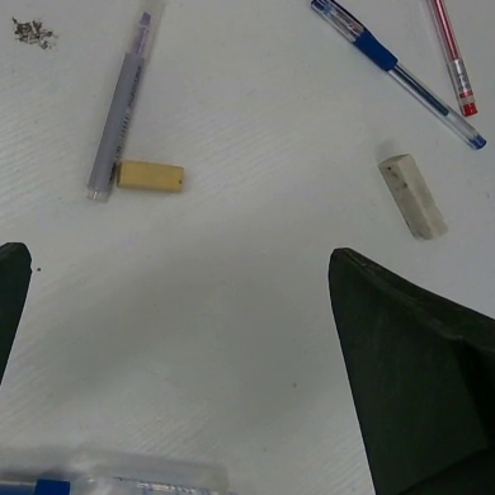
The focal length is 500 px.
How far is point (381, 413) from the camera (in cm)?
10.8
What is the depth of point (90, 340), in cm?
26.0
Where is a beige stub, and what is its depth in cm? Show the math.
Location: (415, 201)
Opposite edges: (393, 157), (433, 238)
Size in pixels = sqrt((433 - 393)**2 + (238 - 157)**2) = 90 px
Actual size ~ 5.5 cm
Distance = focal length * actual size / size in pixels = 500 * 5.5 / 90 = 30.6 cm
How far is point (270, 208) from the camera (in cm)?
28.9
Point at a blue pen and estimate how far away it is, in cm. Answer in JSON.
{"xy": [333, 13], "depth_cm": 30.0}
